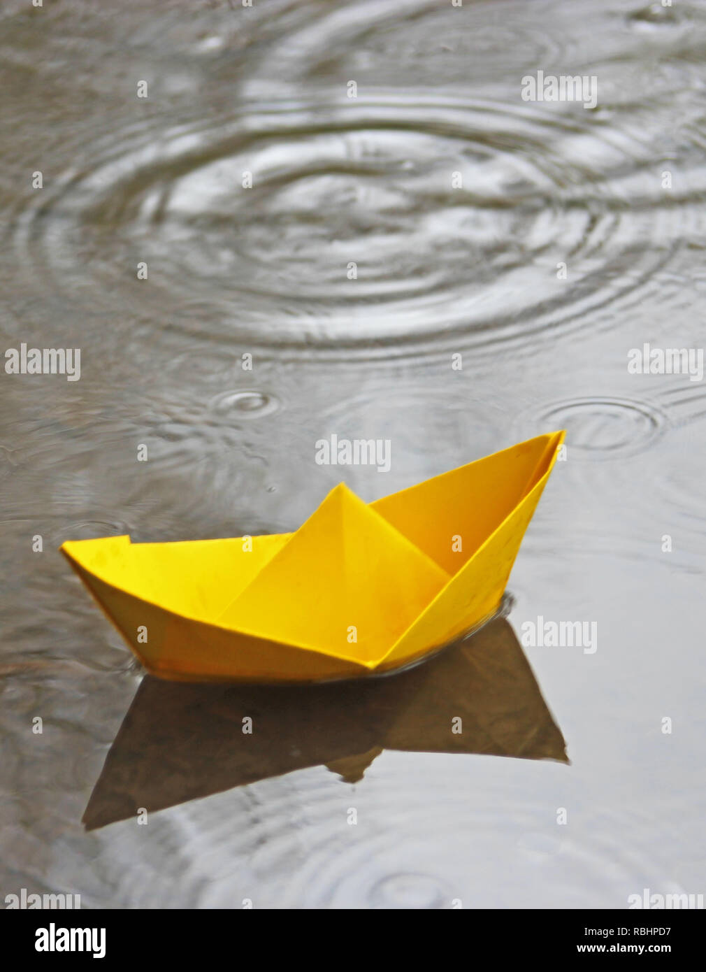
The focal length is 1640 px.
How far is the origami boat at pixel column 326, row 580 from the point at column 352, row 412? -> 19.0 centimeters.
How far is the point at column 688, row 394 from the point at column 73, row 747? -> 36.0 centimeters.
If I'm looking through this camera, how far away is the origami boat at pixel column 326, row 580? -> 63.4 centimeters.
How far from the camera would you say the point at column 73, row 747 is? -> 63.0 centimeters.
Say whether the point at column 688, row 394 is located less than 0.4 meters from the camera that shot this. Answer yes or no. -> No.
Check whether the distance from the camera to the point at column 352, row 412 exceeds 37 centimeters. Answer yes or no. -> Yes.
